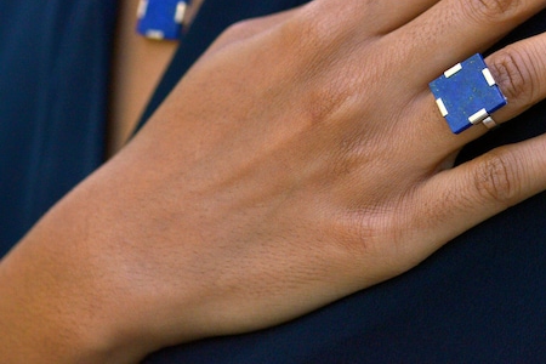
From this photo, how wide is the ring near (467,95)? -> About 1.7cm.
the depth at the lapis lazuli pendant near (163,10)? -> About 46.1cm.
